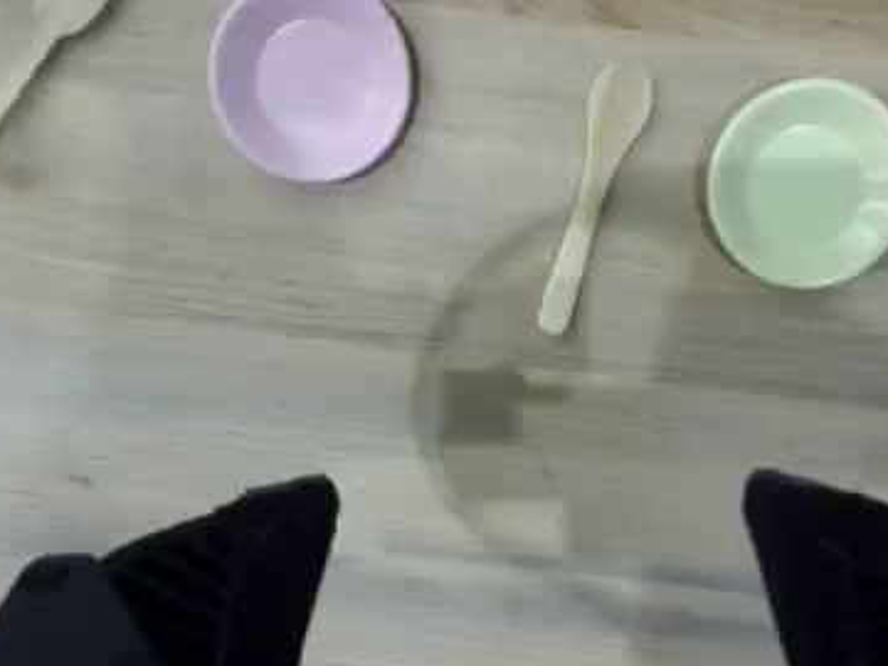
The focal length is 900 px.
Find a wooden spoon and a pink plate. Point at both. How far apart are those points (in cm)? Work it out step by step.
Wooden spoon: at (585, 186), depth ≈ 36.1 cm
Pink plate: at (312, 82), depth ≈ 35.4 cm
Gap across the image ≈ 11.4 cm
Depth gap = 36.1 − 35.4 = 0.7 cm
Distance = √(gap across the image² + depth gap²) = √(11.4² + 0.7²) = 11.4 cm
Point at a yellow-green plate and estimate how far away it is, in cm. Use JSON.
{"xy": [810, 178], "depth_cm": 35.4}
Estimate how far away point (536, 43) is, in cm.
35.4
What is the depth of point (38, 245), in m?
0.38
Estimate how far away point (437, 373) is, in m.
0.38
